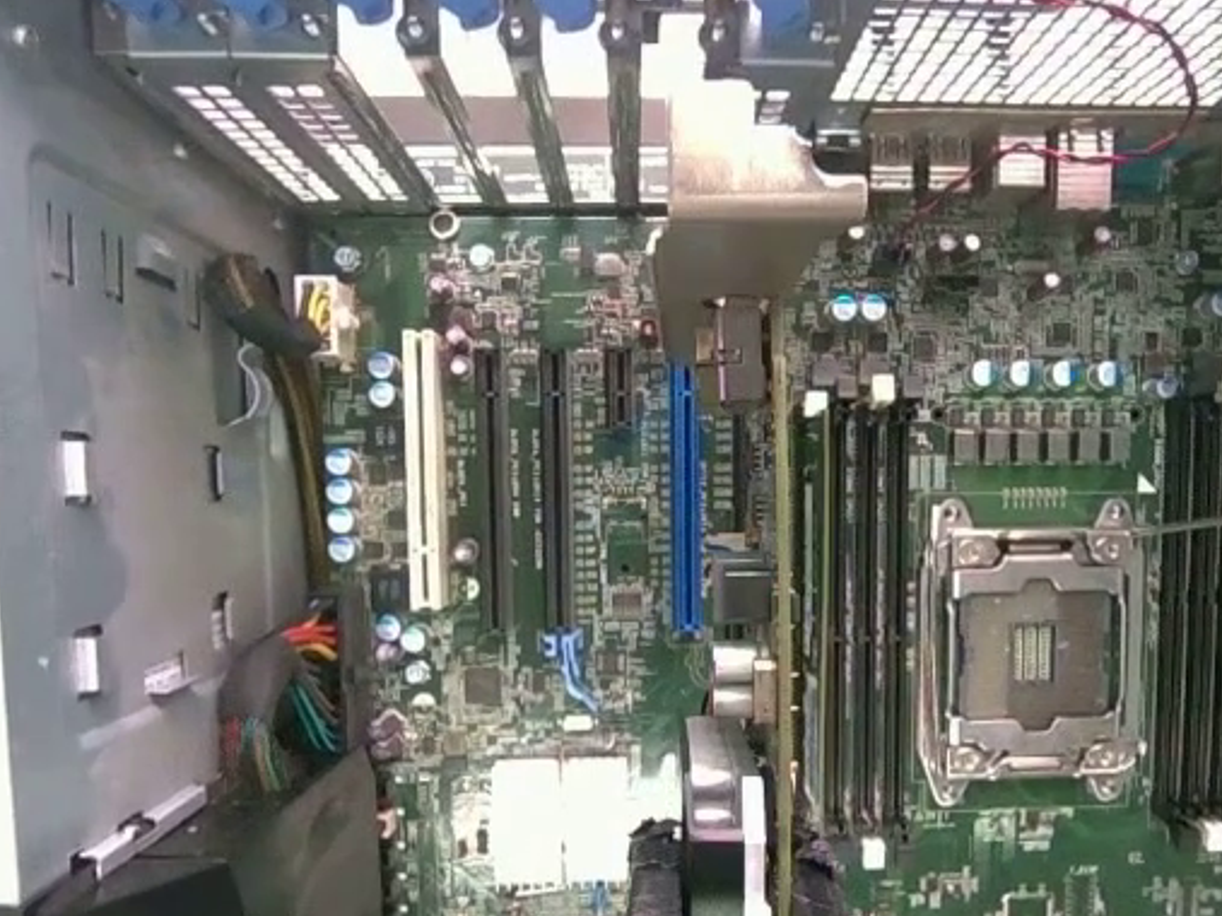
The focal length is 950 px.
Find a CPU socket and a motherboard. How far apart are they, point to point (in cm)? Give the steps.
CPU socket: at (1030, 611), depth ~ 31.4 cm
Motherboard: at (1018, 779), depth ~ 32.1 cm
Offset in the image plane ~ 5.8 cm
Depth offset = 32.1 - 31.4 = 0.7 cm
Distance = sqrt(offset in the image plane**2 + depth offset**2) = sqrt(5.8**2 + 0.7**2) = 5.8 cm
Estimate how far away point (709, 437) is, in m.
0.306
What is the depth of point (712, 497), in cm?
30.7
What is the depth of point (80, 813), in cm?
18.2
